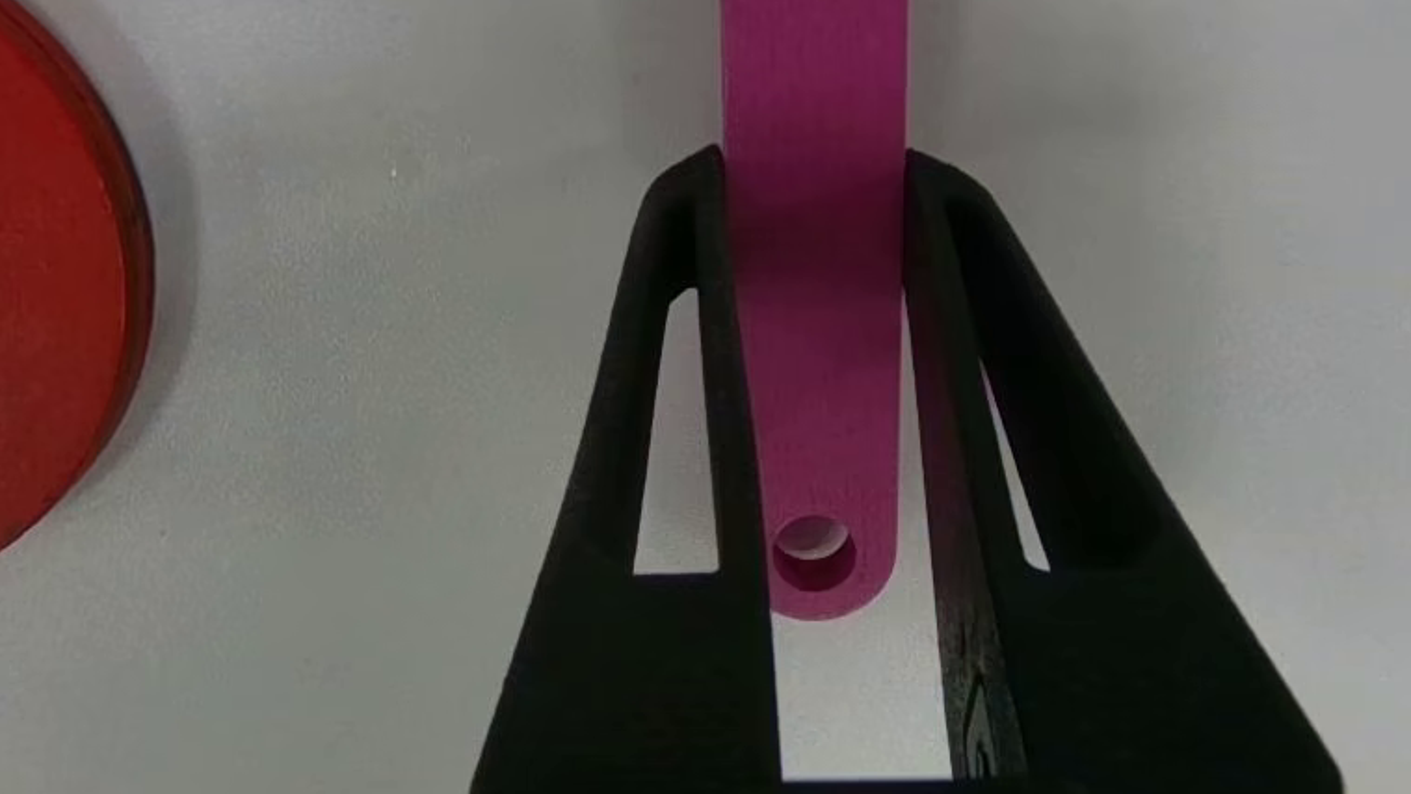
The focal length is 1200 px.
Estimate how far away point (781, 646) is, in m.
0.14
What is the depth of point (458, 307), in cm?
13.1
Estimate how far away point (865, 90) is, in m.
0.11
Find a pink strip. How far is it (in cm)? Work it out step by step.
Position in the image: (809, 304)
Edge pixels: (724, 100), (906, 100)
Span in pixels = 906 - 724 = 182 px
Physical span ≈ 1.7 cm
Distance = focal length * physical span / span in pixels = 1200 * 1.7 / 182 = 11.2 cm
